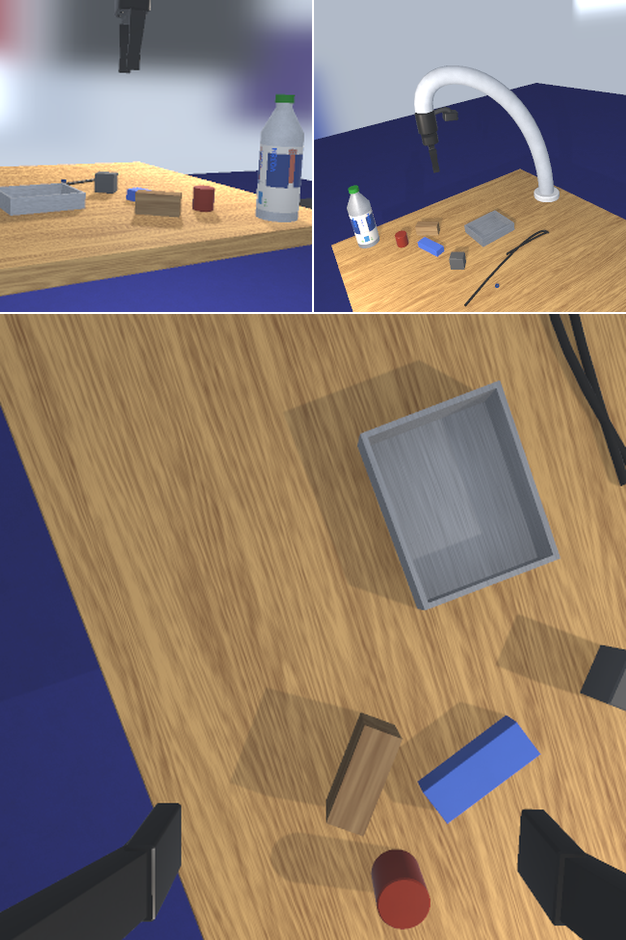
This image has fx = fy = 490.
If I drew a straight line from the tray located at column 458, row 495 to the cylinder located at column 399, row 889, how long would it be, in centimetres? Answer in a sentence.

The cylinder located at column 399, row 889 lies at a distance from the tray located at column 458, row 495 of about 27.7 cm.

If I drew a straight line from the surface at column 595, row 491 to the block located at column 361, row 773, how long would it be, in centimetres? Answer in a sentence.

The block located at column 361, row 773 lies at a distance from the surface at column 595, row 491 of about 26.2 cm.

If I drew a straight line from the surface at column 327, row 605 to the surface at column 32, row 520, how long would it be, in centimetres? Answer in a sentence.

The surface at column 32, row 520 lies at a distance from the surface at column 327, row 605 of about 103.5 cm.

